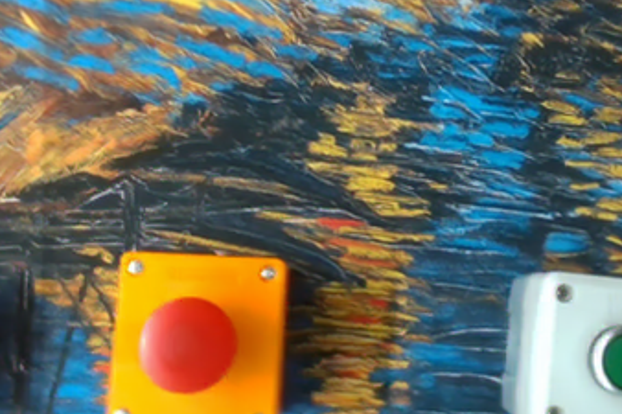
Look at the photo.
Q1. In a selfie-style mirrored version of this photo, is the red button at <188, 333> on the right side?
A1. Yes

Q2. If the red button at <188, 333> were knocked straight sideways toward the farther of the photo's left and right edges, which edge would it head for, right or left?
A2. Right

